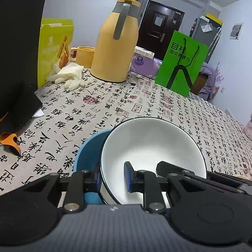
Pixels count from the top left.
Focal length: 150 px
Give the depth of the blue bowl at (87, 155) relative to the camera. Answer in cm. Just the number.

17.9

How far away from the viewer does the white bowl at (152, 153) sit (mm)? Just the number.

179

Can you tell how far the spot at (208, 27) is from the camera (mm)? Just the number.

2145

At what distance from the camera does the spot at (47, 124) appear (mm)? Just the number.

270

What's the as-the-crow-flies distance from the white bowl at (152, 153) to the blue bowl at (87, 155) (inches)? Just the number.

3.3

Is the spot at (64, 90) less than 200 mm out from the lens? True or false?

false

